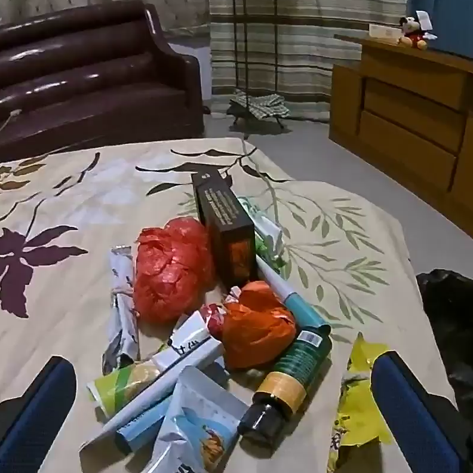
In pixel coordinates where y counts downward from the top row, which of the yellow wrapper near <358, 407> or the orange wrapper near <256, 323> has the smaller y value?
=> the orange wrapper
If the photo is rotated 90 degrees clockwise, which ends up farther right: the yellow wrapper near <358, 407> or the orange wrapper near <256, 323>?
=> the orange wrapper
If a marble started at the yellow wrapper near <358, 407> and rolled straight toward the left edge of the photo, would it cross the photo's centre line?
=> yes
